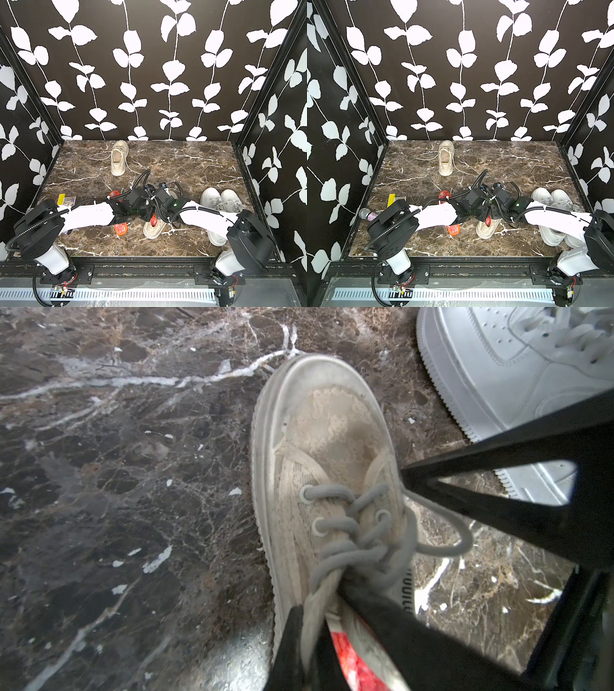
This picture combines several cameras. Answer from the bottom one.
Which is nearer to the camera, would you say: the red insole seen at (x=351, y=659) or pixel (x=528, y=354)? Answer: red insole seen at (x=351, y=659)
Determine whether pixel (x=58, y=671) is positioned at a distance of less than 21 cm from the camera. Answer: yes
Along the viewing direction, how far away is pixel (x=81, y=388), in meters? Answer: 0.132
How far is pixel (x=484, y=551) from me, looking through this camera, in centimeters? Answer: 20.6
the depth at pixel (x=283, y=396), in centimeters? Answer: 11.6
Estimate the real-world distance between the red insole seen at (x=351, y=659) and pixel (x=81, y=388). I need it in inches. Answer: 8.1
